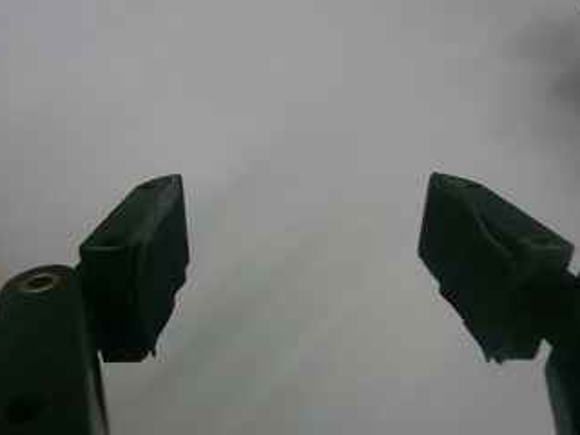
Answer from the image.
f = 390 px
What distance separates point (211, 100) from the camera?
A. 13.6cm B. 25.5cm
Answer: B
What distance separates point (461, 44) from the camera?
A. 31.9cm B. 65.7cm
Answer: A
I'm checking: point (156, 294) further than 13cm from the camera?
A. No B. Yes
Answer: A
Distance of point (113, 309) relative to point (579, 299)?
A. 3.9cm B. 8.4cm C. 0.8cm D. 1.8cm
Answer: B
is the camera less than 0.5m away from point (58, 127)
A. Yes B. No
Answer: A
